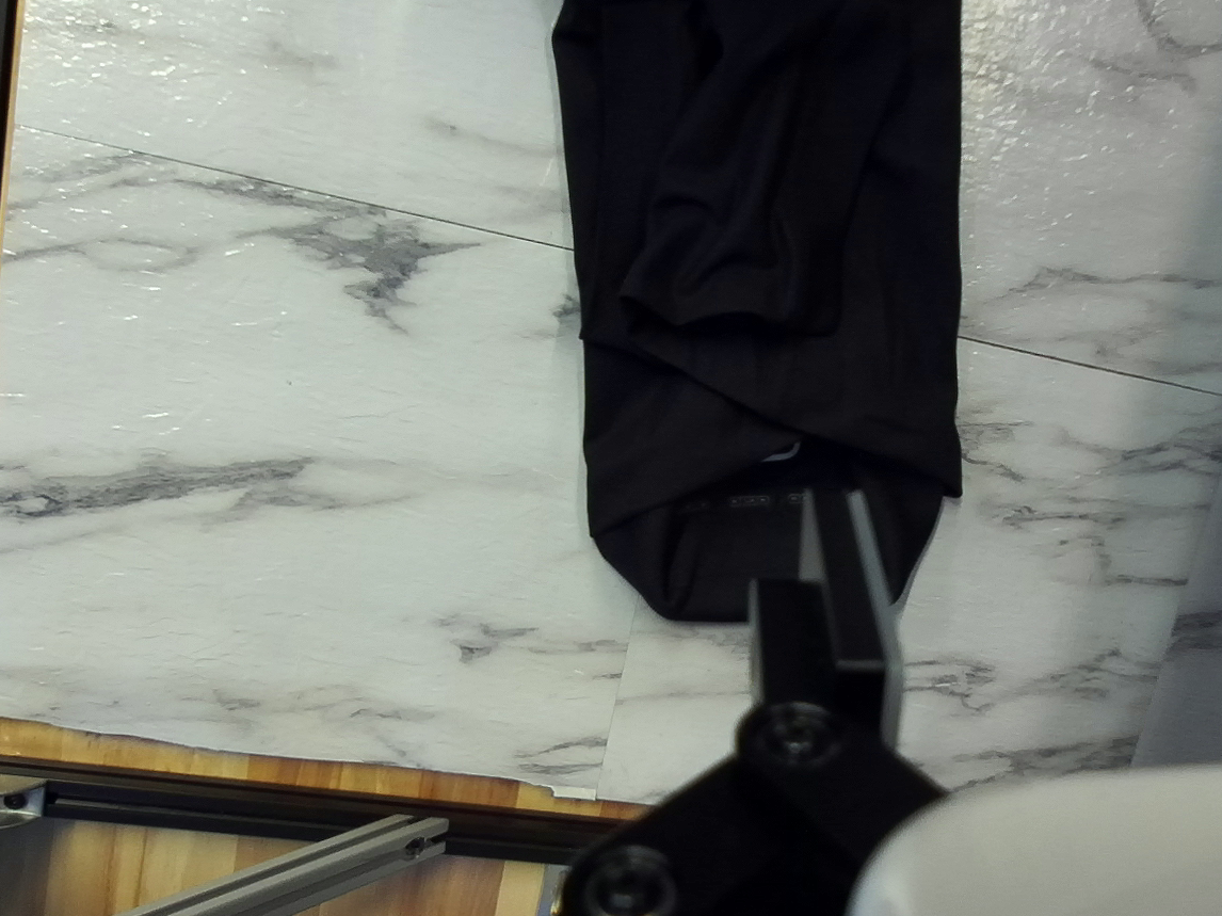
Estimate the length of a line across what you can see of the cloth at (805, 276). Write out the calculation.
True span ≈ 18.7 cm
Opposite edges: (578, 276), (959, 276)
Apparent span = 959 − 578 = 381 px
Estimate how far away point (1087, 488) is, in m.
0.610
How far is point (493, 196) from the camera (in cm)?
51.7
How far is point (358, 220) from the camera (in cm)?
50.9
